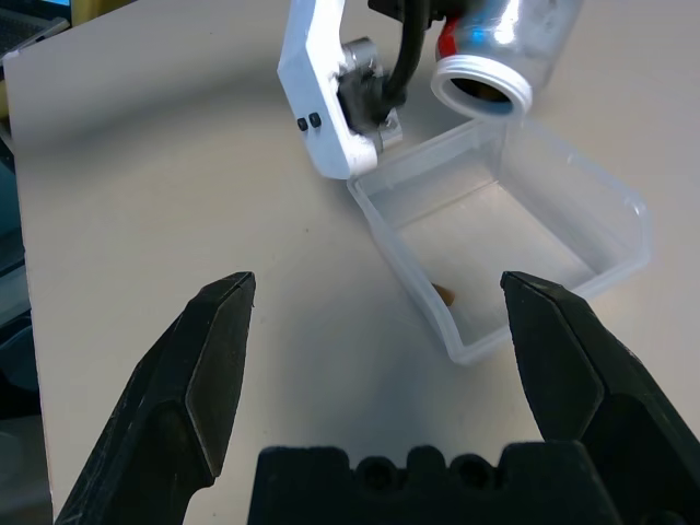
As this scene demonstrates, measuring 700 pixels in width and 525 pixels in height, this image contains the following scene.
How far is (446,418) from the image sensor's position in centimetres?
18.8

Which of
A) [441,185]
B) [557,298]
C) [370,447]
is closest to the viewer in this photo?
[557,298]

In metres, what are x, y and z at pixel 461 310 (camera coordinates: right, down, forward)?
(0.059, 0.024, 0.216)

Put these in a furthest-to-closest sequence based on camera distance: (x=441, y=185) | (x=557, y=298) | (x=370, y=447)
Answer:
(x=441, y=185) → (x=370, y=447) → (x=557, y=298)

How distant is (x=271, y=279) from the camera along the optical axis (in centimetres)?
26.0

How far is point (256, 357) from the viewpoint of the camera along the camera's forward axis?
22.9cm

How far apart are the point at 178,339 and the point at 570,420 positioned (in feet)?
0.263

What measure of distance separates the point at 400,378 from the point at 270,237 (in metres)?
0.129

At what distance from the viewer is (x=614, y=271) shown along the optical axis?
0.681ft

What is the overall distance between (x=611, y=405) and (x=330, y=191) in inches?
9.44

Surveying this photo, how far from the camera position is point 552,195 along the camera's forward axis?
0.795ft

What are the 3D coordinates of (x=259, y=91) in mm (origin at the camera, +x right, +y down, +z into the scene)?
(-78, -159, 398)

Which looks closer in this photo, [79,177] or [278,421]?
[278,421]

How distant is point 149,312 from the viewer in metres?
0.262

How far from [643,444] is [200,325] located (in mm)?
85

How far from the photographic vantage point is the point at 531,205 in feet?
0.813

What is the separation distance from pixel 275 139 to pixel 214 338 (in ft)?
0.923

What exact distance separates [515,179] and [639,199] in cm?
6.5

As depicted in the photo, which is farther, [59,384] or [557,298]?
[59,384]

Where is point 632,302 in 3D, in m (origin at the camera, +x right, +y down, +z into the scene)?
(0.137, 0.019, 0.203)

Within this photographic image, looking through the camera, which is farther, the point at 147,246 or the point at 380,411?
the point at 147,246

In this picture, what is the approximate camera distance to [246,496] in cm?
18.5

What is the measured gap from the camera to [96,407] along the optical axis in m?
0.228
